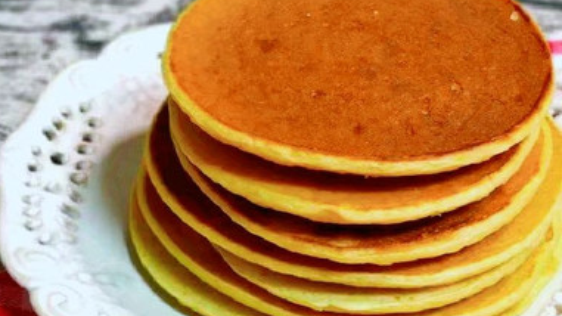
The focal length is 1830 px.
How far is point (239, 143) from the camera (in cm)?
44.1
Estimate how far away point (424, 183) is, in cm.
44.1
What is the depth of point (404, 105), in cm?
44.9
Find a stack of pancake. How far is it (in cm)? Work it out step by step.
Pixel: (351, 158)
Opposite edges: (136, 182), (561, 138)
Span in the image = sqrt((561 - 136)^2 + (182 - 138)^2) = 427 px
Physical span ≈ 10.5 cm
Depth = focal length * physical span / span in the image = 1830 * 10.5 / 427 = 45.0 cm
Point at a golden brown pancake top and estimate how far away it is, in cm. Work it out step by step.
Pixel: (359, 58)
Opposite edges: (167, 49), (550, 67)
Span in the image = sqrt((550 - 167)^2 + (67 - 49)^2) = 383 px
Physical span ≈ 9.8 cm
Depth = focal length * physical span / span in the image = 1830 * 9.8 / 383 = 46.8 cm
